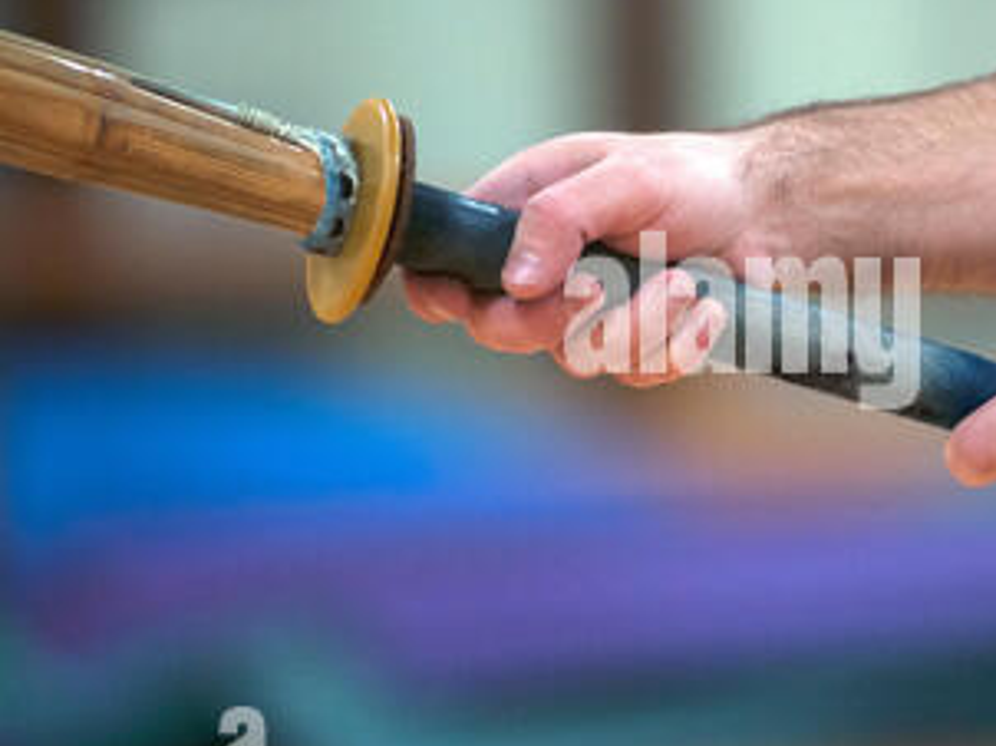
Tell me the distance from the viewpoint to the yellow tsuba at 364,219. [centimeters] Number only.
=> 88.4
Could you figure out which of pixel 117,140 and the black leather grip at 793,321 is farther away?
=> black leather grip at 793,321
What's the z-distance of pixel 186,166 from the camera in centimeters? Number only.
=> 84.2
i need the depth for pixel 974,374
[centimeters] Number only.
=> 102.5
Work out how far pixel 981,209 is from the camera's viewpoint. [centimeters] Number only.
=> 115.4
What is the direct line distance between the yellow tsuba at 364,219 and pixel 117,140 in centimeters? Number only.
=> 9.9
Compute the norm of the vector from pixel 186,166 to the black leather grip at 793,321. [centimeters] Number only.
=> 26.5
